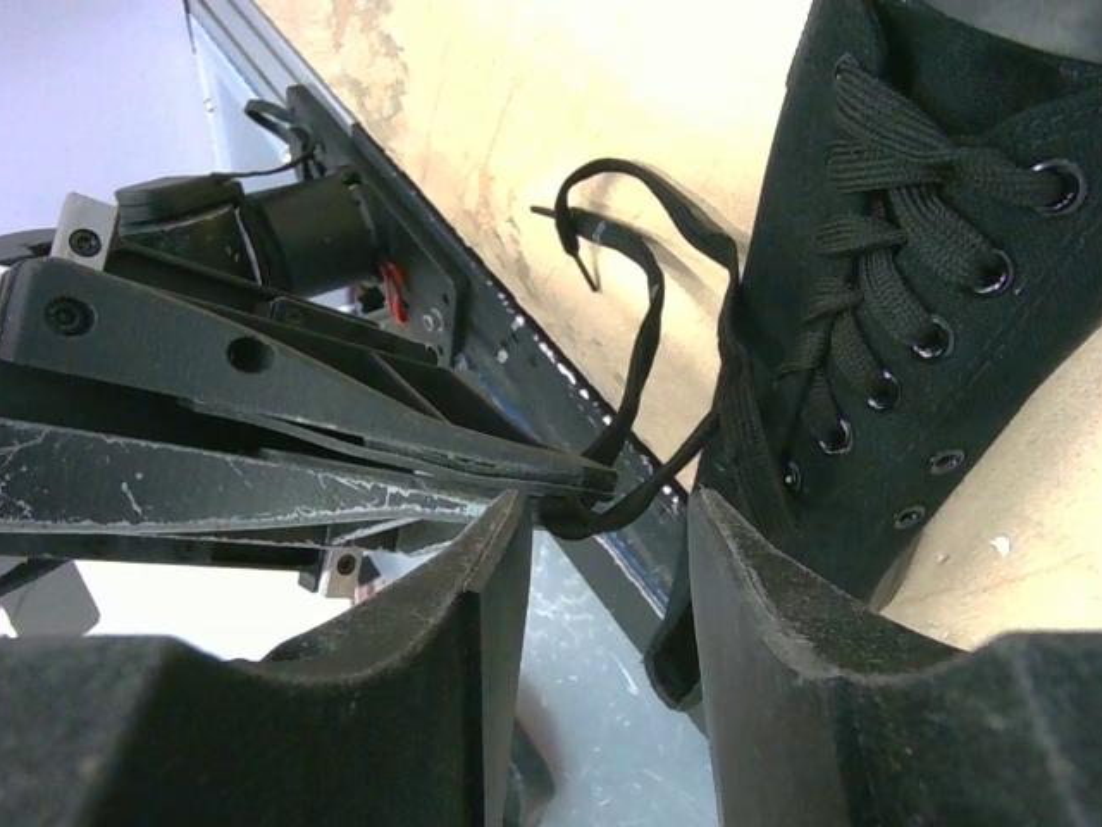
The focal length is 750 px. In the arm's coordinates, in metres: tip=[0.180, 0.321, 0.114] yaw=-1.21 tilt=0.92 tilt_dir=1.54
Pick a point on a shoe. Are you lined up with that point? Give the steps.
Shoe: at (1025, 142)
Where the gripper would land if it went straight down: (772, 415)
Gap right in the picture ≈ 0.037 m
Gap up in the picture ≈ 0.067 m
Picture right, in the arm's axes = (cos(yaw), sin(yaw)) = (cos(-1.21), sin(-1.21)) = (0.353, -0.936)
Picture up, in the arm's axes = (-sin(yaw), cos(yaw)) = (0.936, 0.353)
Move = gap right × picture right + gap up × picture up = 0.037 × (0.353, -0.936) + 0.067 × (0.936, 0.353) = (0.076, -0.011) m
Goal = tip + move = (0.180, 0.321) + (0.076, -0.011) = (0.256, 0.310) m
Length of the move = √(0.076² + (-0.011)²) = 0.077 m
Lined up (within 0.02 m)? 0.077 ≥ 0.02, so no
